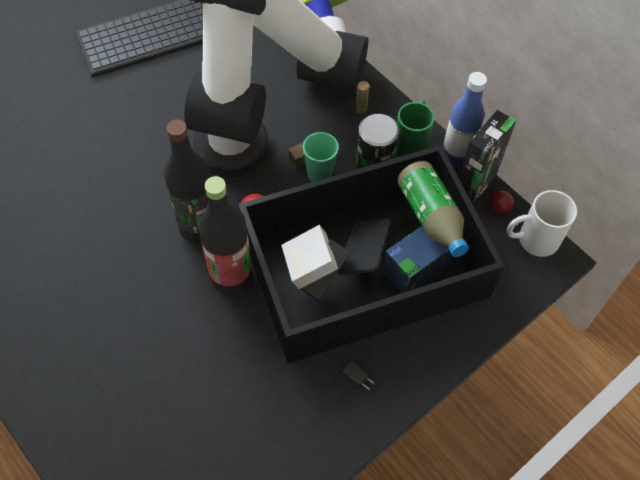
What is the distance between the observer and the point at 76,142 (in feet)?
5.236

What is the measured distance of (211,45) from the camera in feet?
4.470

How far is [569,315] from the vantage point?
7.303 ft

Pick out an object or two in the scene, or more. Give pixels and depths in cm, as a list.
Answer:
- block (297, 155): 155.2 cm

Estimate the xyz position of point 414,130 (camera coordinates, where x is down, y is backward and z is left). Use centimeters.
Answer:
(-20.1, -148.7, -17.3)

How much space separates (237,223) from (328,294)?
0.253 m

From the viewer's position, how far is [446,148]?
5.070 feet

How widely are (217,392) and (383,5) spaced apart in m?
1.159

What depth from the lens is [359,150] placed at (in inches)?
59.83

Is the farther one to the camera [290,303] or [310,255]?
[290,303]

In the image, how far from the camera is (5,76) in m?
1.675

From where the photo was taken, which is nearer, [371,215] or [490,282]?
[490,282]

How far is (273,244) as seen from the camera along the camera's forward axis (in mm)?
1486

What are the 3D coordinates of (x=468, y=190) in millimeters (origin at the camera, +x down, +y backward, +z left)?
(-92, -1504, -276)

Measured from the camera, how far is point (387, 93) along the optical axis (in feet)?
5.468

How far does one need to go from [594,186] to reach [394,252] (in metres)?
0.666

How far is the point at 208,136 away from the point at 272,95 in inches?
7.88

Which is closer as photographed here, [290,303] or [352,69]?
[290,303]
